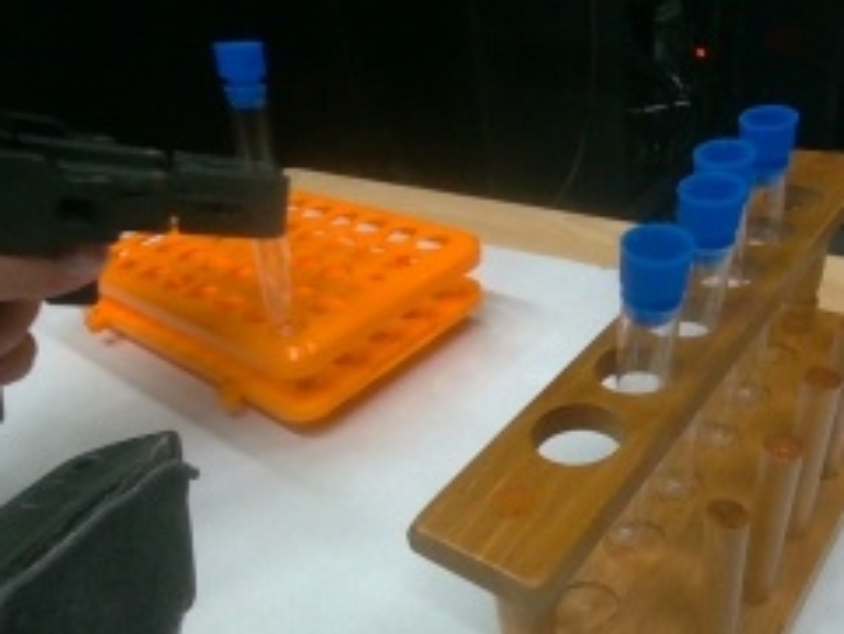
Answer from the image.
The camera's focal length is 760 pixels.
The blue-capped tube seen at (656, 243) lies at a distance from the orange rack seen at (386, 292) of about 180 mm.
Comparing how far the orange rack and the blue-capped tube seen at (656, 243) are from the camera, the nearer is the blue-capped tube.
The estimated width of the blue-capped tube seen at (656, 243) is 13 mm.
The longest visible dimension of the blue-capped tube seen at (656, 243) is 41 mm.
